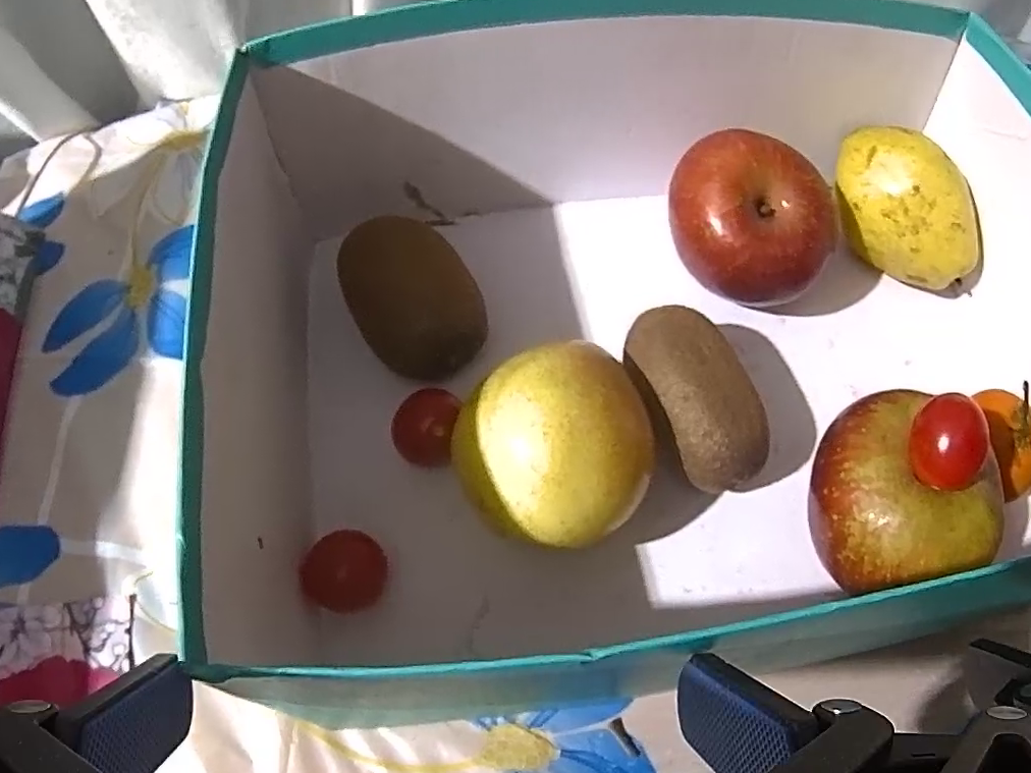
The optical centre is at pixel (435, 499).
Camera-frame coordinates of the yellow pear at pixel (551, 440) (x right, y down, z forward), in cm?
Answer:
3.4, -1.0, 21.0
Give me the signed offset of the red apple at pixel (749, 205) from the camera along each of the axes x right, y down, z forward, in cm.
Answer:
11.3, -9.6, 24.0
